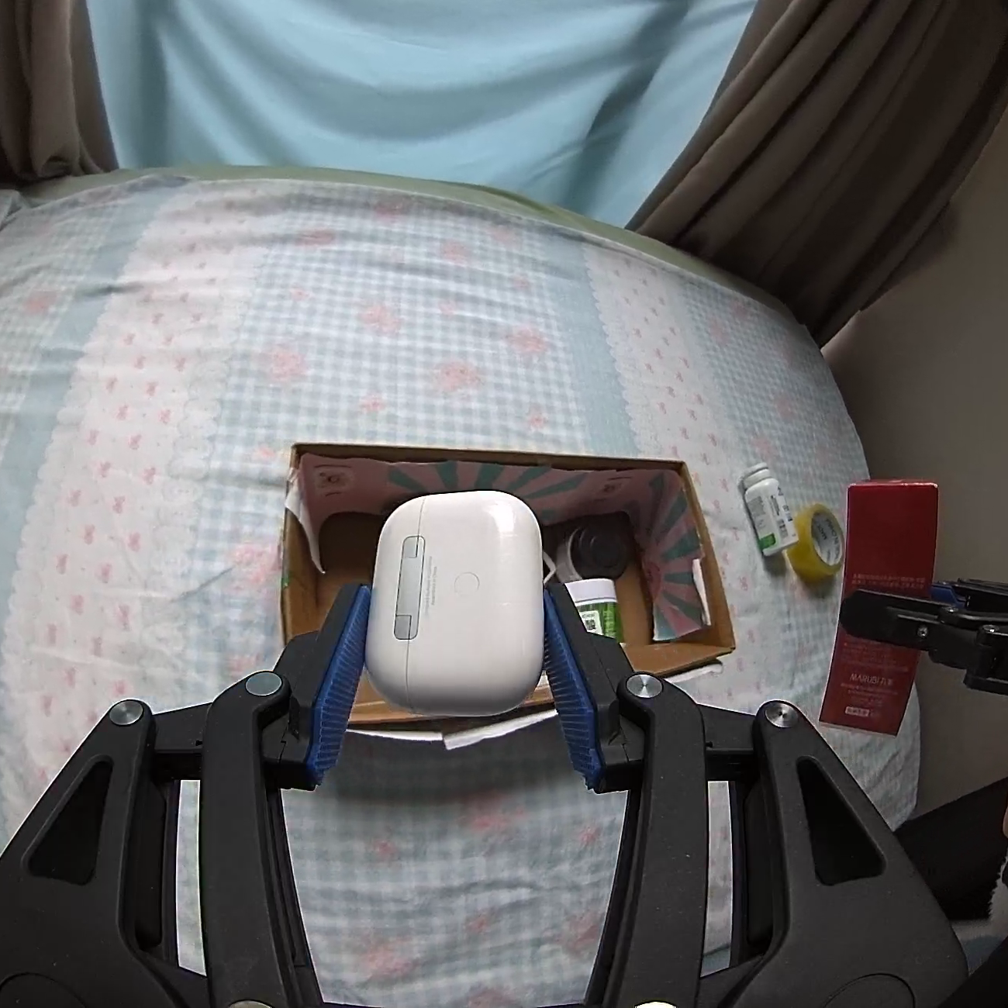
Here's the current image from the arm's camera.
> Can the hand, opened 0.06 m, get around the white earbud case at pixel column 456, row 602?
[A] No
[B] Yes
B
> Compare the depth of the light blue drape at pixel column 417, row 78 and the white earbud case at pixel column 456, row 602. Which is farther?
[A] the light blue drape
[B] the white earbud case
A
> From where this photo was taken, how far away is the open cardboard box at pixel column 712, row 590?
[A] 0.177 m
[B] 0.337 m
[C] 0.641 m
B
